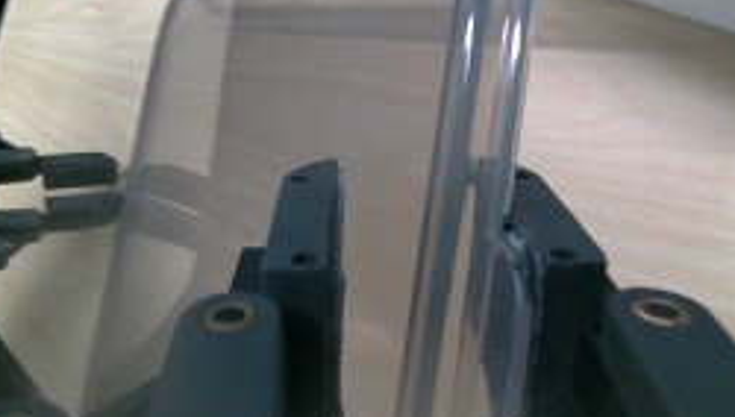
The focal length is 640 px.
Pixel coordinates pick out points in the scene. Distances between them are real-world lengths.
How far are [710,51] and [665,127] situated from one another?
0.024 metres

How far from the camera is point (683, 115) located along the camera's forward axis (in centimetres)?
17.9

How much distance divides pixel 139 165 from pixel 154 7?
9.9cm

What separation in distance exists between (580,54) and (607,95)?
1.7cm

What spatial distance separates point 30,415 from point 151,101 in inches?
12.60

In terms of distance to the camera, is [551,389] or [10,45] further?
[10,45]

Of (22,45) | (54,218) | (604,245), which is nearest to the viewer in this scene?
(604,245)

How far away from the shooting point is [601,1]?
197mm

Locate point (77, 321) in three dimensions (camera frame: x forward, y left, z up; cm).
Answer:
(39.0, 17.8, -6.9)

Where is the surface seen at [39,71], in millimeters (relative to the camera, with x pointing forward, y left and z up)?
(479, 253, 106)

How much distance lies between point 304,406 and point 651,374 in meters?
0.043

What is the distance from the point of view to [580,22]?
20.1 cm

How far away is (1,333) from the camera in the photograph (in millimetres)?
475

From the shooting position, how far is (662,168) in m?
0.181

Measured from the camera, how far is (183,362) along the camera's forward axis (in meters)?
0.067

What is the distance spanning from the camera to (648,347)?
69 millimetres

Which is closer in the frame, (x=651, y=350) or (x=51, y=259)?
(x=651, y=350)

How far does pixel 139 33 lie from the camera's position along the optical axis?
0.382m

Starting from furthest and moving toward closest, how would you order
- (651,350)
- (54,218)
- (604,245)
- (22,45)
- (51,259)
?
(22,45) > (51,259) > (54,218) > (604,245) > (651,350)

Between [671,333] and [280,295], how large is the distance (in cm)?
4.5

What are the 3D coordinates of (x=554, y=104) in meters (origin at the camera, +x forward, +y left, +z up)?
(0.204, -0.059, 0.034)

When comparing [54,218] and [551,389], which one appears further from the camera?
[54,218]

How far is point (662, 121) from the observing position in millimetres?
183
